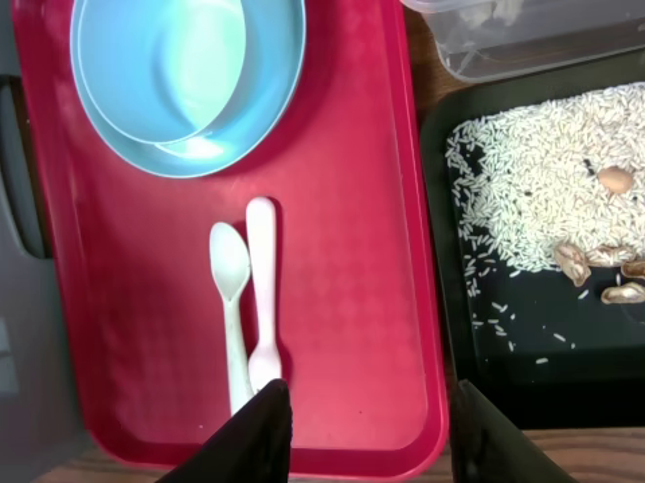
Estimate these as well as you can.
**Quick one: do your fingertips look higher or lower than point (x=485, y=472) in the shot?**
higher

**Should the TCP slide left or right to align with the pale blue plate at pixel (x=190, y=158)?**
left

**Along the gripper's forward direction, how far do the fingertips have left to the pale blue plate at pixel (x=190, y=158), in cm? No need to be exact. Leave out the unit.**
23

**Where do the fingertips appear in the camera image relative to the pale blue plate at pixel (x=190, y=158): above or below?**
below

